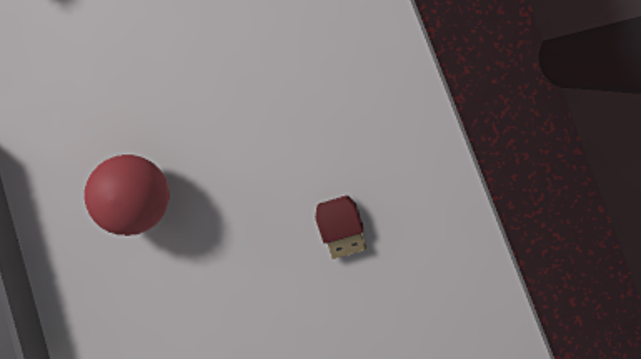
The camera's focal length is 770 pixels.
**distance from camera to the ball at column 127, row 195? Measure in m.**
I'd say 0.392 meters.

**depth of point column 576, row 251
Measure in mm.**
Looks like 1096 millimeters.

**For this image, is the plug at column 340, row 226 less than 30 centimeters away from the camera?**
Nope.

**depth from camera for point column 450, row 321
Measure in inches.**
It's 16.7 inches away.

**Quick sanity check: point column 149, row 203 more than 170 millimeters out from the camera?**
Yep.

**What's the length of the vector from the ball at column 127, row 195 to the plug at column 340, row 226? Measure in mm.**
roughly 110 millimeters

